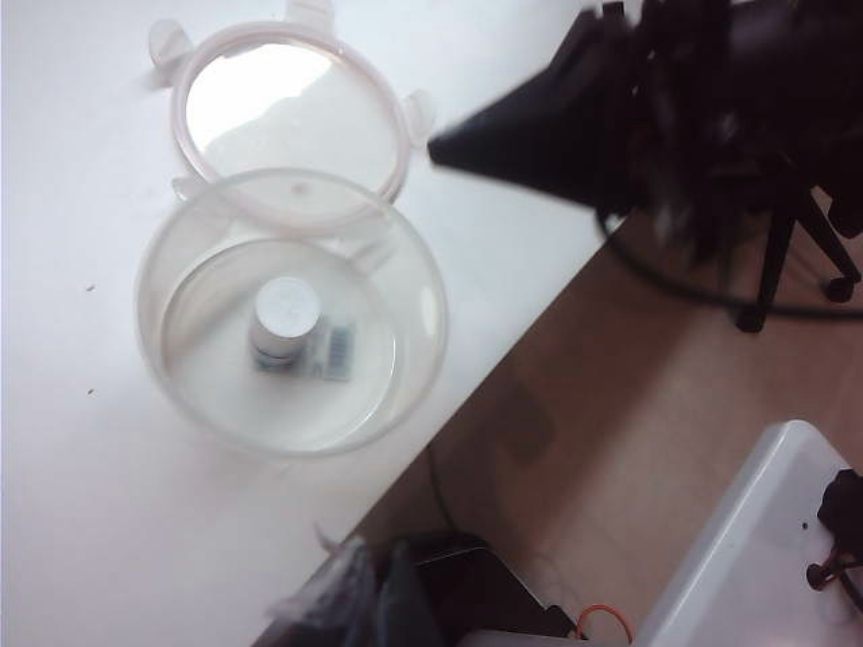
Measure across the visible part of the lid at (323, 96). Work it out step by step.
Physical size ≈ 18.2 cm
Edge pixels: (168, 80), (431, 107)
Size in pixels = sqrt((431 - 168)^2 + (107 - 80)^2) = 264 px
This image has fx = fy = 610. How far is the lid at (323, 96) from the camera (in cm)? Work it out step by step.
Distance = focal length * physical size / size in pixels = 610 * 18.2 / 264 = 42.1 cm
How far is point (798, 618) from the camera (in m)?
0.462
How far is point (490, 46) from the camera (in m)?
0.509
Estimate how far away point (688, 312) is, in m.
1.549
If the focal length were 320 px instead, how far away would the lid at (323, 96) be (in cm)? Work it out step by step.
Distance = focal length * physical size / size in pixels = 320 * 18.2 / 264 = 22.1 cm
